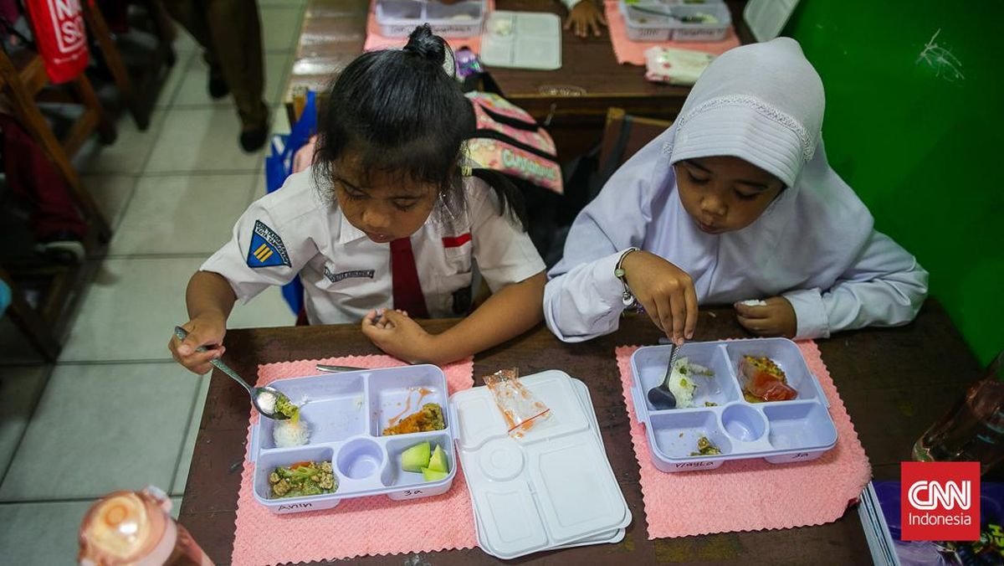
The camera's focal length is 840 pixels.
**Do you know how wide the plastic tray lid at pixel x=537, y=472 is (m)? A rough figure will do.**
~0.19 m

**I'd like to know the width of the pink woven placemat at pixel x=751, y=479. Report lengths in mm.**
~293 mm

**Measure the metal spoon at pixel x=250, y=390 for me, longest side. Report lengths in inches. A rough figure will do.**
~8 in

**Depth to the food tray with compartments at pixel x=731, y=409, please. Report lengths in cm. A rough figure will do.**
~115 cm

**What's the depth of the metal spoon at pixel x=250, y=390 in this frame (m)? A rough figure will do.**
~1.12 m

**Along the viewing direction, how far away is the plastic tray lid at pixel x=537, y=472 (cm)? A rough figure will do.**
~108 cm

